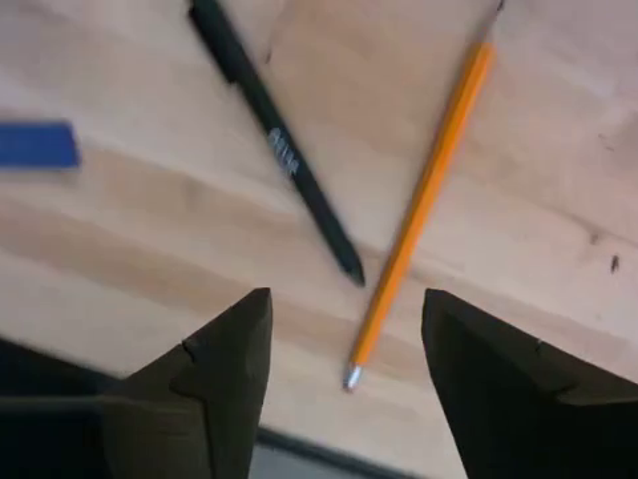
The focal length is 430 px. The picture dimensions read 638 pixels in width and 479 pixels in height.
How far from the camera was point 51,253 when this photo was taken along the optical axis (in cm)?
22.1

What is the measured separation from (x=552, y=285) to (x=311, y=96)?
138 mm

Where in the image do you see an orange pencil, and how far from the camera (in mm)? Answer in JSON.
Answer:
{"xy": [424, 200], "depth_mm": 182}

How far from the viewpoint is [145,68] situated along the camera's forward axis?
171mm

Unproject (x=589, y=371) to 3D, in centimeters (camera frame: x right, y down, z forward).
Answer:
(4.1, 2.0, 6.6)

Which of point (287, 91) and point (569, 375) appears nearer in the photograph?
point (569, 375)

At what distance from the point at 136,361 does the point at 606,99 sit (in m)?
0.263

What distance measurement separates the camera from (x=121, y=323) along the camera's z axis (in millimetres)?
239

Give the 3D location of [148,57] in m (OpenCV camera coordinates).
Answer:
(-0.068, -0.072, 0.169)

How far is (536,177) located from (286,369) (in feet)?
0.520

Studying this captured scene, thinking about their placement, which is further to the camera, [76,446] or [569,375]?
[569,375]

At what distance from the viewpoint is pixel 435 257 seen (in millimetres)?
198

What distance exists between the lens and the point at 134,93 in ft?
0.580

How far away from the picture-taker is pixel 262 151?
183 millimetres

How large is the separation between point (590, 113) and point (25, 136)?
0.767 feet

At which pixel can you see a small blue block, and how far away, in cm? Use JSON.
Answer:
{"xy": [17, 144], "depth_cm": 19.0}

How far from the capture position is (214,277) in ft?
0.711

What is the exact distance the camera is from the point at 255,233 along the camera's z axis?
20.2 centimetres

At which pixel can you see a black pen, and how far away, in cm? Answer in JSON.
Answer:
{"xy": [277, 147], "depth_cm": 17.2}

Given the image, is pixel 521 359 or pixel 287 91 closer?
pixel 521 359
